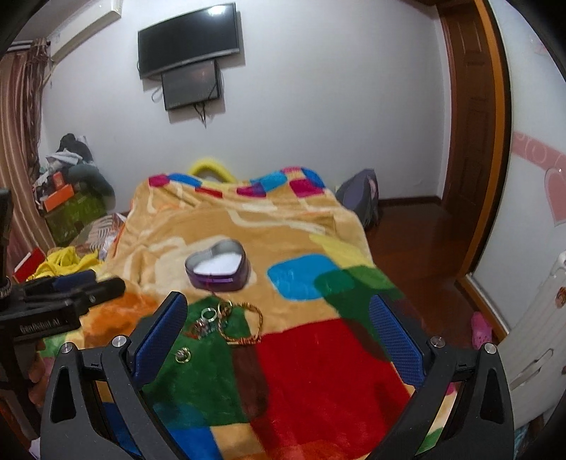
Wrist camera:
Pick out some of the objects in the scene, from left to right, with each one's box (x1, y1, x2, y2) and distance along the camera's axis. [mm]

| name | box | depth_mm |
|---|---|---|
| colorful blanket | [47, 168, 414, 460] | 169 |
| ring | [175, 347, 191, 363] | 205 |
| purple heart-shaped box | [185, 239, 251, 292] | 301 |
| ring | [217, 300, 233, 319] | 264 |
| beaded bracelet | [218, 301, 263, 345] | 264 |
| gray backpack | [336, 169, 379, 229] | 1380 |

